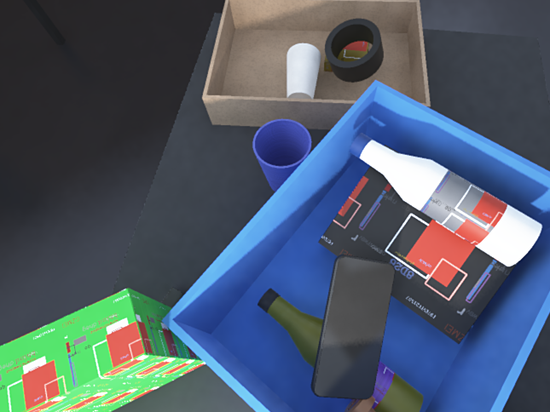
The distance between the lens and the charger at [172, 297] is 546 millimetres.
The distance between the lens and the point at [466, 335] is 502 millimetres.
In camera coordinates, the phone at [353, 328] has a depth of 397 millimetres.
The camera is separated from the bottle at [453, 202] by 410 millimetres.
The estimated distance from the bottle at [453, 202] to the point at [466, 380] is 204 millimetres.
